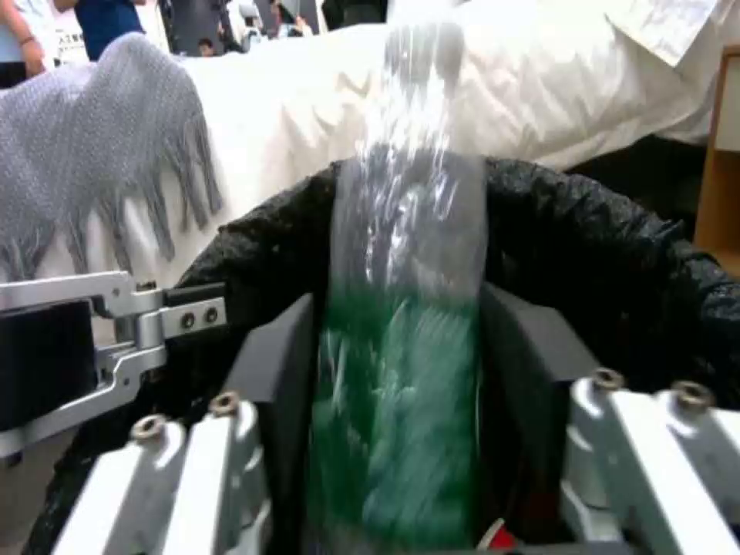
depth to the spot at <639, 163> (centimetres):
86.8
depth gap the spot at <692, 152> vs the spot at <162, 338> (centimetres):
75.8
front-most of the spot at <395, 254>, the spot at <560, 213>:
spot at <395, 254>
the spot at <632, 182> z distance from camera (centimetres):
89.1
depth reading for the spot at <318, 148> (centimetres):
56.6
